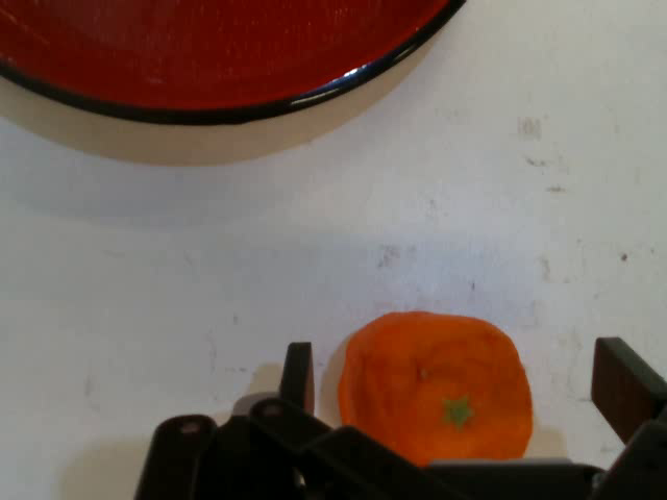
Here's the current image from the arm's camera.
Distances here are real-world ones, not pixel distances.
spatial distance the point at (271, 274) to the point at (535, 179): 11 centimeters
the point at (517, 249) distance from viewpoint: 25 centimeters
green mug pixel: Green mug not visible
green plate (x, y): Not in view
pixel of the red plate: (188, 53)
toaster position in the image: Not found
